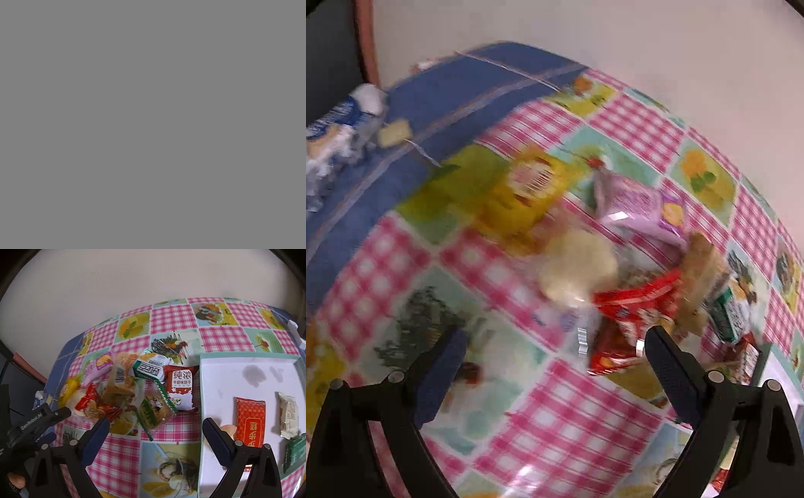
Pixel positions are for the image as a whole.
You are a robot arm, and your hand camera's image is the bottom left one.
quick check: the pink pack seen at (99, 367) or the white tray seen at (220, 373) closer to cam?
the white tray
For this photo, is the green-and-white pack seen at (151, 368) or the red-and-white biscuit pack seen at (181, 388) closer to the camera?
the red-and-white biscuit pack
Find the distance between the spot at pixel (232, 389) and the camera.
~6.6 in
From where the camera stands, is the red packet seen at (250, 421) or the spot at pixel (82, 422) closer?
the red packet seen at (250, 421)
